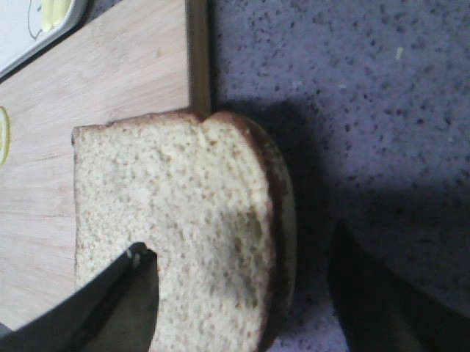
What distance is the light wooden cutting board located at x=125, y=65 from the camera at?
Answer:
8.7 inches
Going 8.3 inches along the direction the fingers point: short of the white tray located at x=23, y=38 still? Reply YES or NO.
Answer:
YES
Quick one: lateral offset from the jaws to the light wooden cutting board located at x=125, y=65?
Answer:
2.7 inches to the left
Relative to where the hand is now, is the white tray located at x=23, y=38 left or right?
Answer:
left
